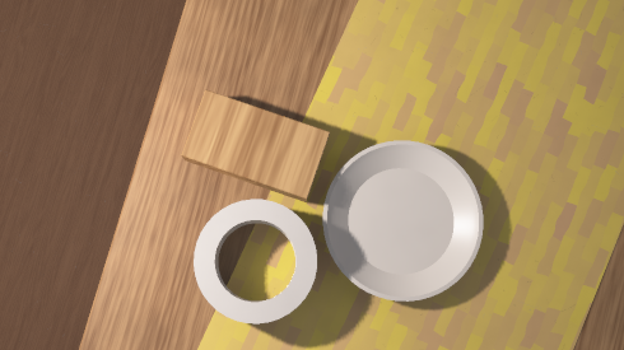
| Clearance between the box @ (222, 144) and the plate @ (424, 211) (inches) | 0.6 |
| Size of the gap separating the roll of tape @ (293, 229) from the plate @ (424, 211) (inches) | 0.5 |
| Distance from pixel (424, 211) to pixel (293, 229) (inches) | 5.4 |
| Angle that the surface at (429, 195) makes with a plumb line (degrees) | 90 |
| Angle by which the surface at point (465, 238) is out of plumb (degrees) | 55 |
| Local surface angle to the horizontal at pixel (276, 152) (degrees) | 0 |
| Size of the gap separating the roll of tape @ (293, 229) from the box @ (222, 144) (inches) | 0.5 |
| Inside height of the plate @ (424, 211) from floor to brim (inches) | 0.6 |
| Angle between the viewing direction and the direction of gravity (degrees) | 7 |
